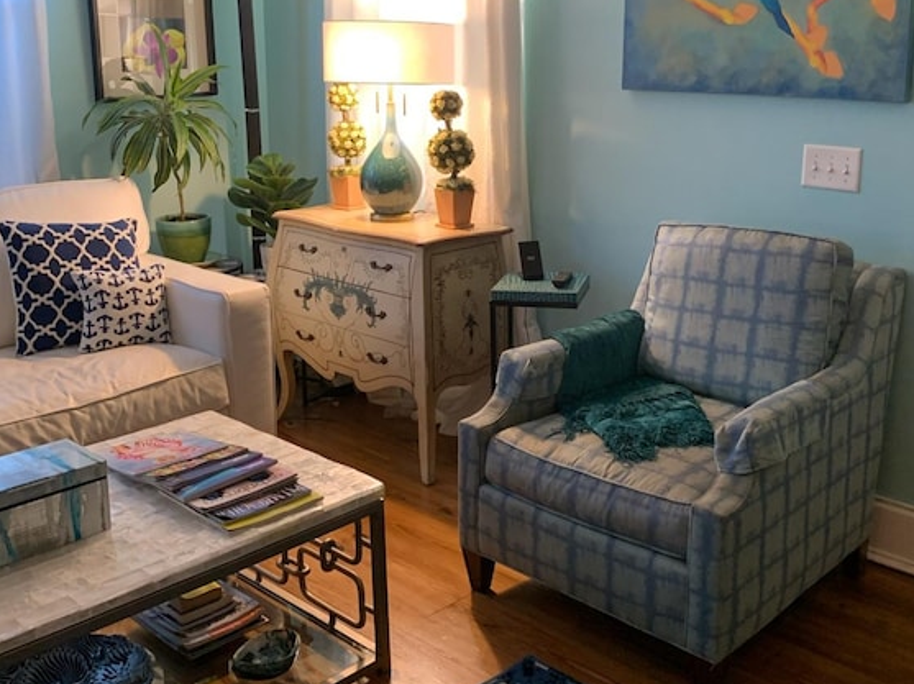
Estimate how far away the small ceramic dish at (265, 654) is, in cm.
230.9
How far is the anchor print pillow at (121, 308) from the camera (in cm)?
321.9
